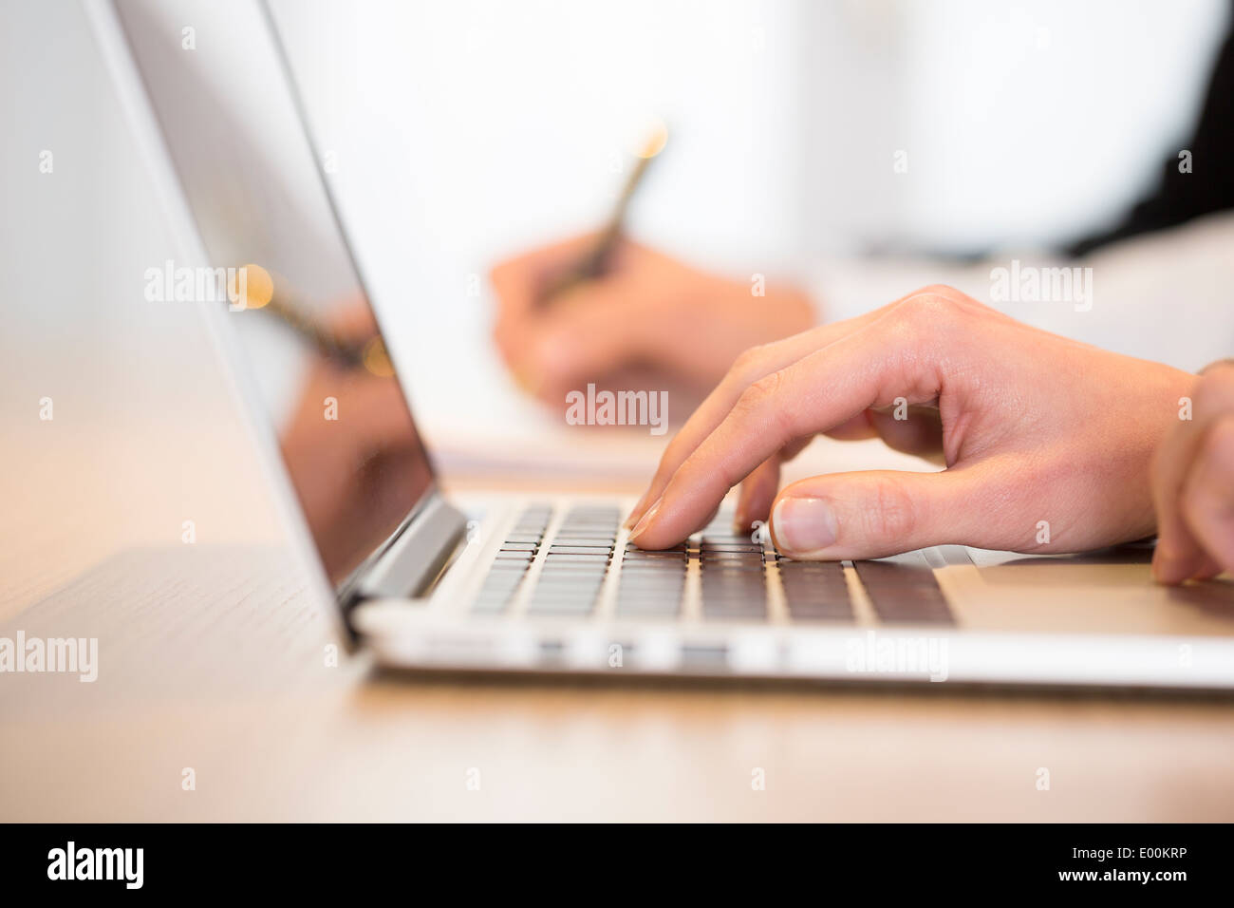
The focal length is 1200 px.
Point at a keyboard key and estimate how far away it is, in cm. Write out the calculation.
Pixel: (904, 592)
Edges: (852, 565), (954, 617)
Size in pixels = sqrt((954 - 852)^2 + (617 - 565)^2) = 114 px
Real size ≈ 2.5 cm
Distance from the camera = focal length * real size / size in pixels = 1200 * 2.5 / 114 = 26.3 cm
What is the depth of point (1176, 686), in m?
0.235
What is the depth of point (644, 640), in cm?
23.7
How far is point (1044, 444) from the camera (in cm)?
29.8
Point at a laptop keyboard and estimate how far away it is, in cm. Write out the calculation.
Pixel: (669, 575)
Edges: (495, 559), (943, 596)
Size in pixels = sqrt((943 - 495)^2 + (596 - 559)^2) = 450 px
Real size ≈ 10.3 cm
Distance from the camera = focal length * real size / size in pixels = 1200 * 10.3 / 450 = 27.5 cm
